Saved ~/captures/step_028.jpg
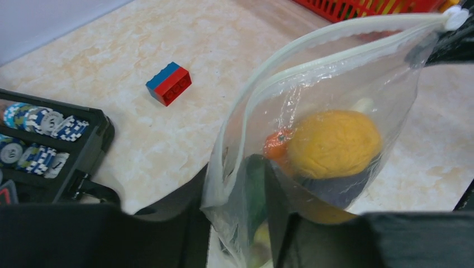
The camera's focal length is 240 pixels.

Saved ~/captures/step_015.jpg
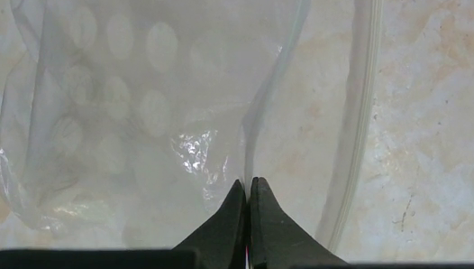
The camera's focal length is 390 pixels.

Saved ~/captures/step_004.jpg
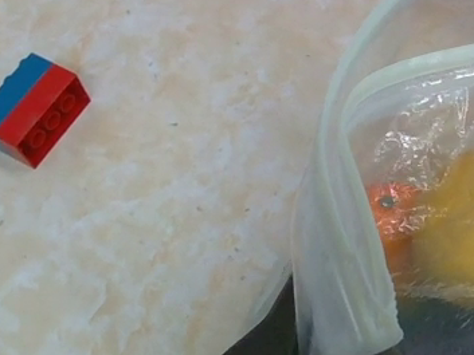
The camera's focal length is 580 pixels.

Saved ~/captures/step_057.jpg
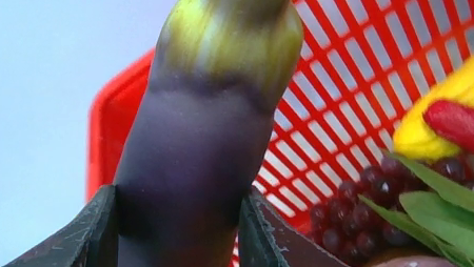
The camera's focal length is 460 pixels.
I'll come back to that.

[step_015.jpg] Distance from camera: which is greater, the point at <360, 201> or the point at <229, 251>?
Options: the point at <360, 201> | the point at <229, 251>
the point at <360, 201>
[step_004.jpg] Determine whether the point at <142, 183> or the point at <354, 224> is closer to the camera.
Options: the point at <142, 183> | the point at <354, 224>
the point at <354, 224>
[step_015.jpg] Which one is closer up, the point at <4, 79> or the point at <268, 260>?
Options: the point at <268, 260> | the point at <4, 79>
the point at <268, 260>
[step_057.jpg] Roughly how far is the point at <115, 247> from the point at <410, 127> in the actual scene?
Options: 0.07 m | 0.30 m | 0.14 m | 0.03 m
0.30 m
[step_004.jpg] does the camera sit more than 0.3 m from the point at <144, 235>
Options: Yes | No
Yes
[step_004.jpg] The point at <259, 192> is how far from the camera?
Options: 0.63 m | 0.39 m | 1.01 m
0.39 m
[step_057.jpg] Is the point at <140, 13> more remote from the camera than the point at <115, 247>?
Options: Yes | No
Yes
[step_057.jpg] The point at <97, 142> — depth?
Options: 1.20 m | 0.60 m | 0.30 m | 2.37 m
0.30 m
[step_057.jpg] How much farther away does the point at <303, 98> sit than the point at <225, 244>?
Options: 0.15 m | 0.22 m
0.22 m
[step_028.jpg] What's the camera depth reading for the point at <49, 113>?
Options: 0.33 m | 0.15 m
0.33 m
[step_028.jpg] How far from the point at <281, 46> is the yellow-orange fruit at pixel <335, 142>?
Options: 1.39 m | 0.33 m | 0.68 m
0.33 m
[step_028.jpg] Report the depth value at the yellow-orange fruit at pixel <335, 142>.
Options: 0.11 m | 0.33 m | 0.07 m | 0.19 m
0.19 m
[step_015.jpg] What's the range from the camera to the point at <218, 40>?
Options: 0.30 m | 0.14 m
0.30 m
